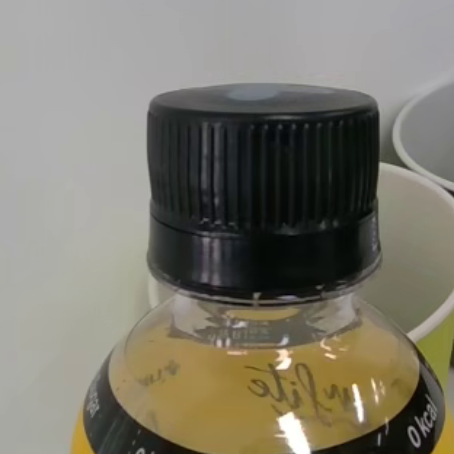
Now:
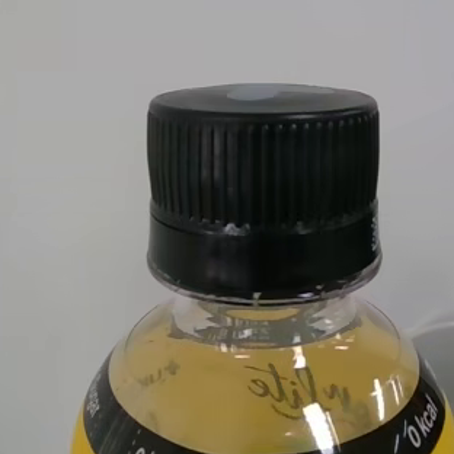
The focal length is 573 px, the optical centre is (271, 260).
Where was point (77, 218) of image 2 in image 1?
out of view
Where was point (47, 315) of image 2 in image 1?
[33, 36]
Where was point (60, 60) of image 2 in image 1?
out of view
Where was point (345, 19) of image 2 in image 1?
out of view
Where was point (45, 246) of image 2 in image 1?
out of view
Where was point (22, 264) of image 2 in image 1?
out of view
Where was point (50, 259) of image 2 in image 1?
out of view
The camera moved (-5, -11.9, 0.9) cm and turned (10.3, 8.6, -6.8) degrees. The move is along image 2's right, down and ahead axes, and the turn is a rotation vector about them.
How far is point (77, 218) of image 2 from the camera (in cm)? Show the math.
Match in image 1: out of view, so can't triangulate
Depth ≈ 30.7 cm
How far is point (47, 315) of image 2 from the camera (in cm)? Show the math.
Match in image 1: (33, 36)
Lens distortion: small
Corrected for the turn = (33, 36) rotated by (-10.3, -8.6, 6.8) degrees = (-34, 105)
Disparity in y = 105 − 315 = -210 px
Pixels from centre = 105 − 260 = -155 px
Depth = (focal length × move down − pixels from centre × move ahead) ÷ disparity = (573 × (-11.9) − (-155) × 0.9) ÷ (-210) = (-6818.7 − (-139.5)) ÷ (-210) = -6679.2 ÷ (-210) = 31.8 cm
